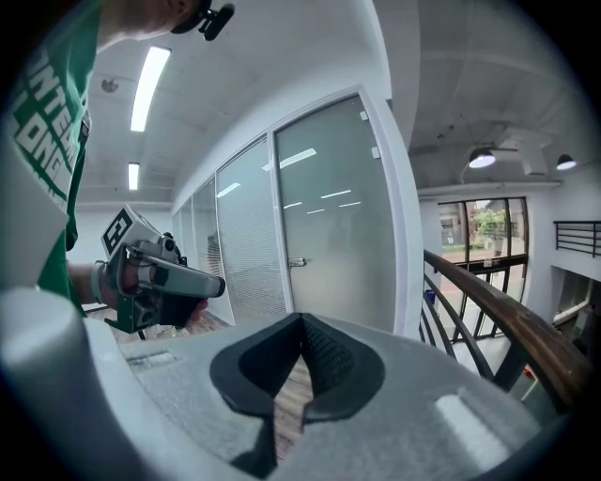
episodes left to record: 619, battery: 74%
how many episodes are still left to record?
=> 619 episodes
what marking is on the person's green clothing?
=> it has big white capital letters printed on it.
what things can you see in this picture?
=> there's a gripper with black jaws, a person holding a device, a glass door, a curved railing, ceiling lights and some windows.
Please report the distance between the lens and the spot at pixel (231, 214). (Unit: metres) No need to be exact. Answer in JSON.
=> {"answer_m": 1.6}
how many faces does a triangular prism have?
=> five faces
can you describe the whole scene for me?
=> it's a fisheye view inside a bright, white-walled building, with a gripper's black jaws at the front. someone in green is holding a handheld device on the left, next to a row of frosted glass panels. on the right, a curved railing looks over a lower area with tall windows.
Assess if the spot at pixel (259, 299) is at a larger distance from the camera than the spot at pixel (331, 154). Answer in JSON.
=> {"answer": true}
The spot at pixel (219, 182) is how far from the camera? (Unit: metres) No need to be exact. Answer in JSON.
=> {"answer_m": 1.7}
How far away does the door at pixel (329, 226) sit from the point where this was shot? (Unit: metres) No need to be exact. Answer in JSON.
=> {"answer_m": 1.0}
